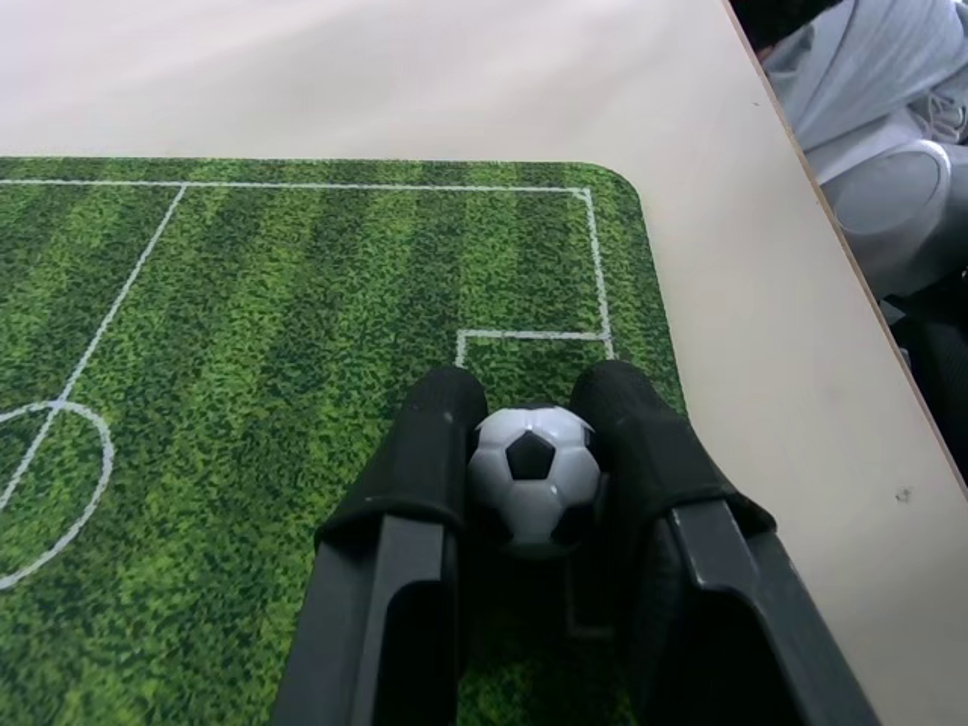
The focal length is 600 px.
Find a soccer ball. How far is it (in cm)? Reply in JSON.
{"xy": [533, 469], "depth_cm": 7.6}
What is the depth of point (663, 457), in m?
0.069
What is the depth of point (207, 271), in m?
0.134
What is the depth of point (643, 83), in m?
0.192
